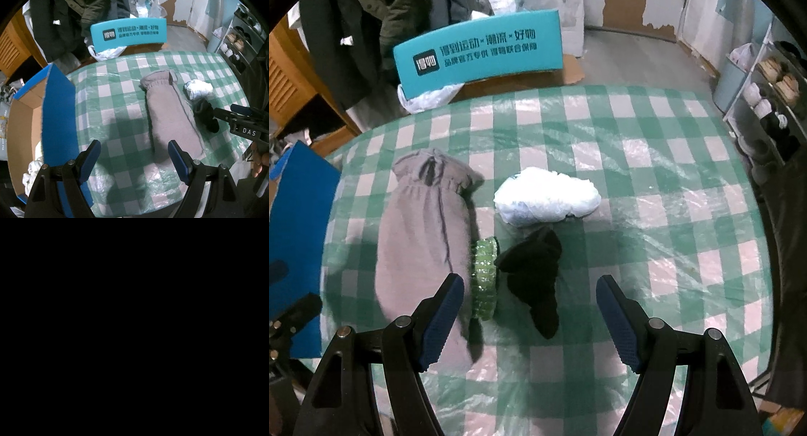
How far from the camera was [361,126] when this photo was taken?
0.54 metres

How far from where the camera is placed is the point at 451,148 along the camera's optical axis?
252 mm

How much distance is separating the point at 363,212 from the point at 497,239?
19.6cm

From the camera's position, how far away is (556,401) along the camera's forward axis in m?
0.14

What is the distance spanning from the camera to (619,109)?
24.1 centimetres

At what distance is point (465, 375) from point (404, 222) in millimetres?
152

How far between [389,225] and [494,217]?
0.11 metres

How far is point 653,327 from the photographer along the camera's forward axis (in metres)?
0.07

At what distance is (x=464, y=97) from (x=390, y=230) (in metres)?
0.37

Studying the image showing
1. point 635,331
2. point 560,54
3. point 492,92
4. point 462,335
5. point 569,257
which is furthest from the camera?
point 492,92

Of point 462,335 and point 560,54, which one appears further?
point 560,54

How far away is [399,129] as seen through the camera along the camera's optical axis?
0.865 feet

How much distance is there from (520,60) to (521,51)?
2.0 cm

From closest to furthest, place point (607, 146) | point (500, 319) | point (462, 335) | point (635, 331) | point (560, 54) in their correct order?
point (635, 331) < point (462, 335) < point (500, 319) < point (607, 146) < point (560, 54)

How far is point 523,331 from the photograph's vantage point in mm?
178

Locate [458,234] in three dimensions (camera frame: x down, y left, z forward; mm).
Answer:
(15, 68, 182)

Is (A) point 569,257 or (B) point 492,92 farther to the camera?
(B) point 492,92

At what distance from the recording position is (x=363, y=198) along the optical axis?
234 millimetres

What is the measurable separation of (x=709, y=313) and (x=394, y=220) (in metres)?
0.32

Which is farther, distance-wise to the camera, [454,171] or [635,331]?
[454,171]

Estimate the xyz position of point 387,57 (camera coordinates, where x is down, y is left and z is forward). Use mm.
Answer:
(-347, 315, 292)

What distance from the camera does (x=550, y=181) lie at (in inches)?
7.45

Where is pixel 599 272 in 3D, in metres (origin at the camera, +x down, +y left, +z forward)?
(0.050, -0.056, 0.195)
